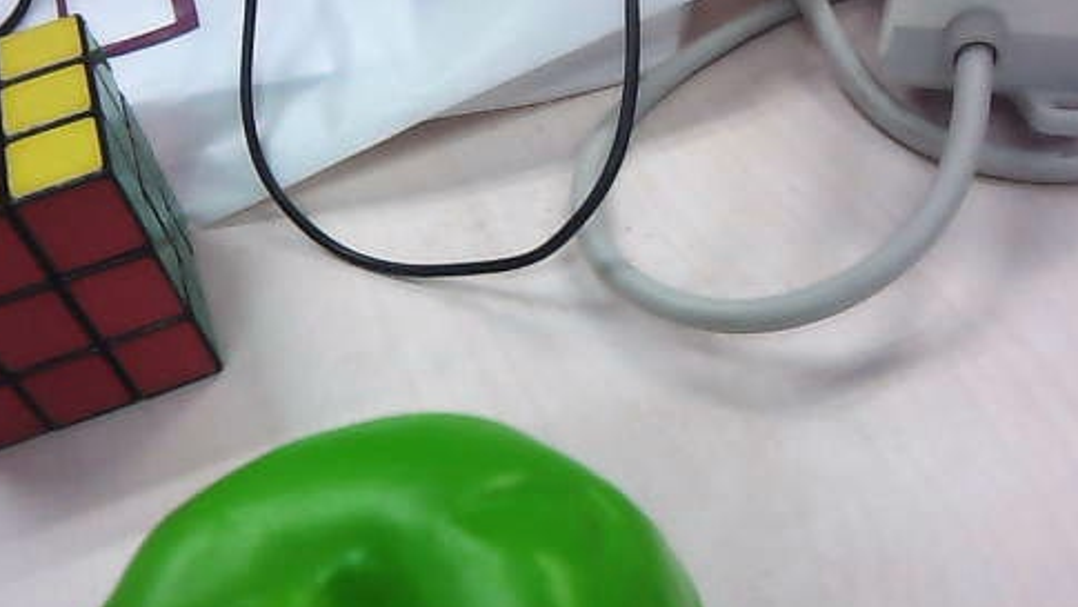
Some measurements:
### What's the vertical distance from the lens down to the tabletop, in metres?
around 0.166 m

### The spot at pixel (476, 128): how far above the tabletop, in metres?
around 0.000 m

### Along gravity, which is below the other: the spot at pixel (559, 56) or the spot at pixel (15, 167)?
the spot at pixel (559, 56)

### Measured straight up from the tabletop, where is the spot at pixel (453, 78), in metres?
around 0.022 m

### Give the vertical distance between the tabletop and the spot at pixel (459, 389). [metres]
around 0.000 m

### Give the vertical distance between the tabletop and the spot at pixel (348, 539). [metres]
around 0.076 m

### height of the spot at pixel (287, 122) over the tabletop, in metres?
around 0.016 m

